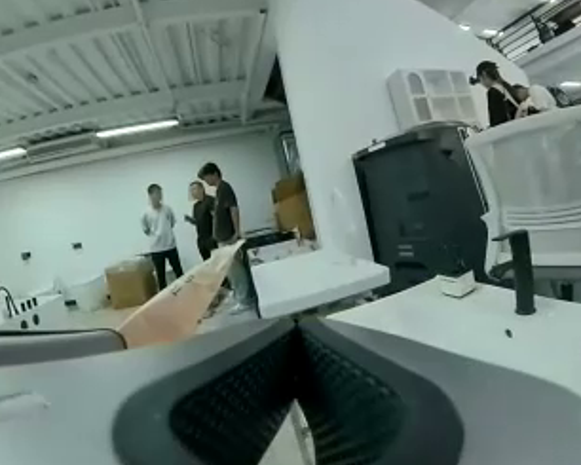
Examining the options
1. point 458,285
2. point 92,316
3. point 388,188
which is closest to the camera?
point 458,285

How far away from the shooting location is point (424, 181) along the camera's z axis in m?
1.28

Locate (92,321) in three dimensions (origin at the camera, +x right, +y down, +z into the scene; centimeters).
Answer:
(-292.1, 142.4, 382.2)

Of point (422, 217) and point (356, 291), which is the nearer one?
point (356, 291)

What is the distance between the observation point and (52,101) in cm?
277.9

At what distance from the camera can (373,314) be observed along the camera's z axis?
2.465ft

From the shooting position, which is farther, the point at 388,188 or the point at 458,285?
the point at 388,188

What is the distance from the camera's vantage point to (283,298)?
976 mm

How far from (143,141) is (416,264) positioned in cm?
447.4

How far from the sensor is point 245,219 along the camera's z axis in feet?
15.98

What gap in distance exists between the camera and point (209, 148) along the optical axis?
4661 millimetres

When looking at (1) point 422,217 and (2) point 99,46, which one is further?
(2) point 99,46

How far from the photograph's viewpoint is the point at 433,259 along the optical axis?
1326 mm

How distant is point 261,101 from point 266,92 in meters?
0.17

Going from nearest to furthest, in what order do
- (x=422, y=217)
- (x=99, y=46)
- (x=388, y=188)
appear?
1. (x=422, y=217)
2. (x=388, y=188)
3. (x=99, y=46)

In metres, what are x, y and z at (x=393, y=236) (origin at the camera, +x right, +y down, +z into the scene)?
(0.566, 0.031, 1.527)

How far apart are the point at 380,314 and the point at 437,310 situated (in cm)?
14.6

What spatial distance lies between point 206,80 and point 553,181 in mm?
3785

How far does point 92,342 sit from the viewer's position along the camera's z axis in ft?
0.44

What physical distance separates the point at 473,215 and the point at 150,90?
12.877 feet

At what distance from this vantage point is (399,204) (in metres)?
1.44

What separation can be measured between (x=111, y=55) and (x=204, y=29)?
3.447 feet

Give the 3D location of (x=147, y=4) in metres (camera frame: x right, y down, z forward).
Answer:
(-1.170, -1.742, 1.674)
